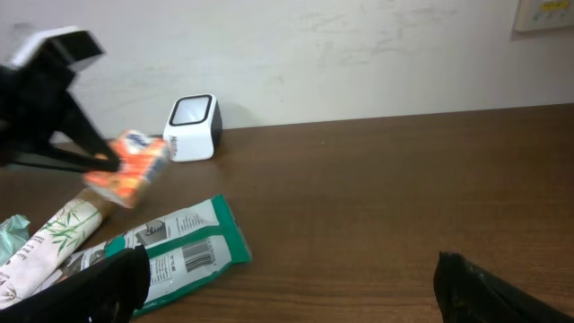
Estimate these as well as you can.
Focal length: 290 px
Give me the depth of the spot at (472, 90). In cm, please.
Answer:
55.1 centimeters, roughly.
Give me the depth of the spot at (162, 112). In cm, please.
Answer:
65.0 centimeters, roughly.
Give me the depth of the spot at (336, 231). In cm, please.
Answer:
33.7 centimeters, roughly.
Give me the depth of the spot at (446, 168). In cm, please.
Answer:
41.7 centimeters, roughly.
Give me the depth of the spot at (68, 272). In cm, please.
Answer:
33.2 centimeters, roughly.
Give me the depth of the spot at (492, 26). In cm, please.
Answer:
49.4 centimeters, roughly.
